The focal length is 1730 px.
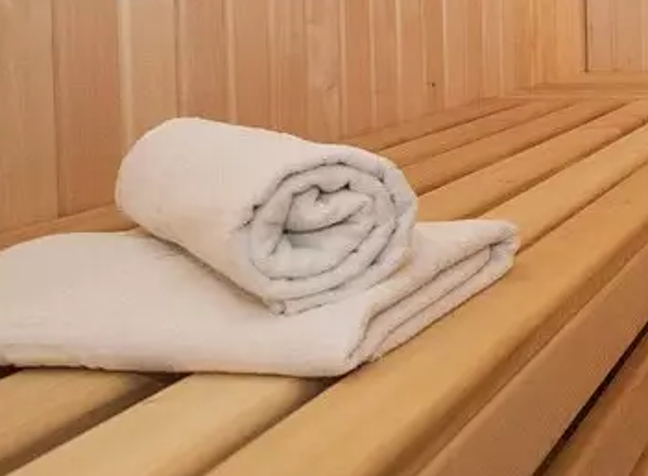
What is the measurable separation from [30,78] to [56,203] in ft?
0.53

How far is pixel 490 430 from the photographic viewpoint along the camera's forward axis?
4.09 ft

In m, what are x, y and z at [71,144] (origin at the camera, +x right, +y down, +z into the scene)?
(-0.31, -0.12, 2.16)

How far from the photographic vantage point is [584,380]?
1.59m

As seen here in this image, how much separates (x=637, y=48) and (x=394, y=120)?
193 centimetres

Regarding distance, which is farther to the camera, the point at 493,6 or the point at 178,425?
the point at 493,6

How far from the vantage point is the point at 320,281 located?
4.29 ft

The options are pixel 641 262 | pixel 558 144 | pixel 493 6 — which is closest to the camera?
pixel 641 262

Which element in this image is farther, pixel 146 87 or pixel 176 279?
pixel 146 87

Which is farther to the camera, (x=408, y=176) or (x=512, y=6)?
(x=512, y=6)

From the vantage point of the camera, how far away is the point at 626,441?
187cm

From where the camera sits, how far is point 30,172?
2061 millimetres

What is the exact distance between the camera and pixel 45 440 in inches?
43.4

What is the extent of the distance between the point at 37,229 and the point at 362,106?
127 cm

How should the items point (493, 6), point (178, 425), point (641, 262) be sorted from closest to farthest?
point (178, 425) → point (641, 262) → point (493, 6)

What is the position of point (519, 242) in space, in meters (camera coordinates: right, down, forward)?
(0.20, 0.00, 1.80)

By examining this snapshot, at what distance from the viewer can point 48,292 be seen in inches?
53.9

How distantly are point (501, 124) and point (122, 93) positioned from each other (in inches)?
47.8

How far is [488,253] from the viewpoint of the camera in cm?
162

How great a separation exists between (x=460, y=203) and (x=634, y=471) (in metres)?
0.39

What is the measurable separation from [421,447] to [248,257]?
240 mm

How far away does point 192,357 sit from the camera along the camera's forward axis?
124cm

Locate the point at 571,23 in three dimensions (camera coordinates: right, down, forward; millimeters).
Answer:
(715, -621, 4946)
